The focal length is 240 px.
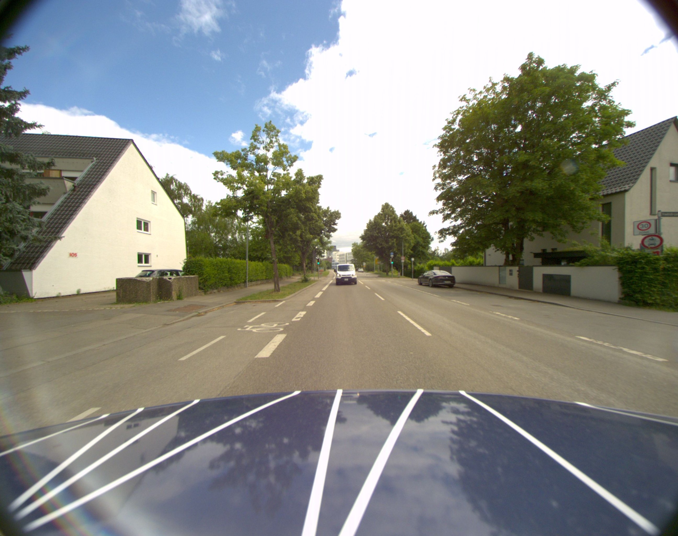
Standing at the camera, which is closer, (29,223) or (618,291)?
(618,291)

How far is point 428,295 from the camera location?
47.0ft

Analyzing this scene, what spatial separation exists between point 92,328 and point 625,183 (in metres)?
27.9

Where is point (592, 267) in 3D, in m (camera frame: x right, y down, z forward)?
(11.87, -0.14, 11.22)

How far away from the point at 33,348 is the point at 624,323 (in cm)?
1612

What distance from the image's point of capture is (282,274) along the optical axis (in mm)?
29555

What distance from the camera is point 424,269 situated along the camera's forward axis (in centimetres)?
4443

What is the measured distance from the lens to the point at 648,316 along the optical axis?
8656mm

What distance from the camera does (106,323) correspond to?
7.53 meters

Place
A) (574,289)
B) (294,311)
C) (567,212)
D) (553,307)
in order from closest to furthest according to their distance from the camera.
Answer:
(294,311)
(553,307)
(574,289)
(567,212)

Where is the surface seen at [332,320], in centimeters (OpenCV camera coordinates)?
(-25, 161, 763)

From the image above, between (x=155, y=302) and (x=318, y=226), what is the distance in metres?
17.6

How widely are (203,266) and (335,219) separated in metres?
17.3

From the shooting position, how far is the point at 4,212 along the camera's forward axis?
9.01 meters

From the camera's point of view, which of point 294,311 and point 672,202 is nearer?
point 294,311

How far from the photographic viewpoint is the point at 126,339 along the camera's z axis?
20.5 ft

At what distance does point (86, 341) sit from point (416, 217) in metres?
58.9

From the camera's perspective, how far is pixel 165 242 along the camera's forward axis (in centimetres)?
2242

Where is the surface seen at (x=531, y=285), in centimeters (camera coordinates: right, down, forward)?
(1192, 94, 1481)

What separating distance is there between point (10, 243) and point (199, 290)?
7.68 meters

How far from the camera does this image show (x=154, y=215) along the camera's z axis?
2091 cm

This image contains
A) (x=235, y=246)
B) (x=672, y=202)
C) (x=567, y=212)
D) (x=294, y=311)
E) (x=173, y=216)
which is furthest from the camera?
(x=235, y=246)

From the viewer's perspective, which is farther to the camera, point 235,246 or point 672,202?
point 235,246
